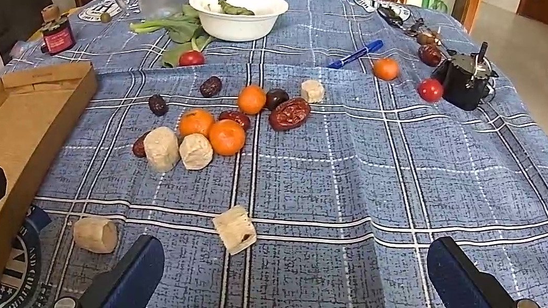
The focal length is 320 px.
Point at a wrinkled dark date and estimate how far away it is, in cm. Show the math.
Pixel: (295, 111)
Edges: (270, 124), (308, 105)
Apparent size = sqrt((308 - 270)^2 + (124 - 105)^2) = 42 px
Real size: about 4.4 cm
Depth = focal length * real size / apparent size = 320 * 4.4 / 42 = 33.5 cm
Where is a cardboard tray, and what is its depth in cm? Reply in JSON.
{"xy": [27, 113], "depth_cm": 32.0}
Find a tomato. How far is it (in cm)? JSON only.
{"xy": [430, 90], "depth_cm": 36.2}
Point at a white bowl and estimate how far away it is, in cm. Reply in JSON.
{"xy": [226, 27], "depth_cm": 42.1}
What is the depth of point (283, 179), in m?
0.278
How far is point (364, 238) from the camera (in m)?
0.230
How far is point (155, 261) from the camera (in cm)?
9.6
